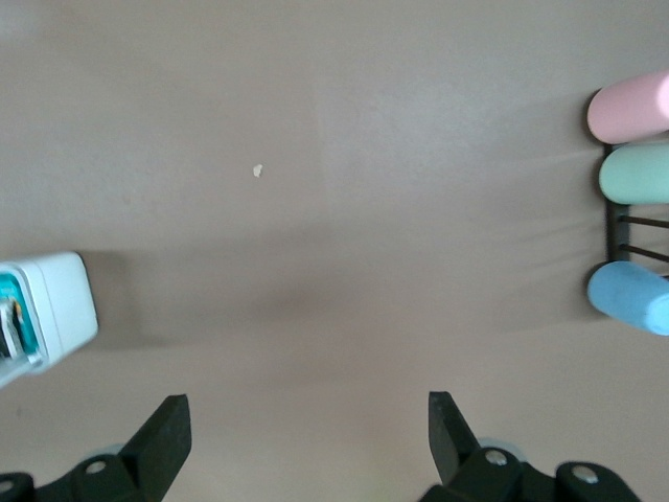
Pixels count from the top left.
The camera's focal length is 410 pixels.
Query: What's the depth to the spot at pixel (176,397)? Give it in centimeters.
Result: I'd say 14.8 centimeters.
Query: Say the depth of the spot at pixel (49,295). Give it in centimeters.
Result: Its depth is about 54.1 centimeters.
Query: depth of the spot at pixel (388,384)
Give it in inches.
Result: Close to 25.1 inches.
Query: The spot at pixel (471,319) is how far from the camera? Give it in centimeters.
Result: That's 60.7 centimeters.
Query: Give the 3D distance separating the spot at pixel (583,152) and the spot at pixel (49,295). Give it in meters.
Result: 0.749 meters or so.
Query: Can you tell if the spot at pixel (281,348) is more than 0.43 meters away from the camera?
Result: Yes
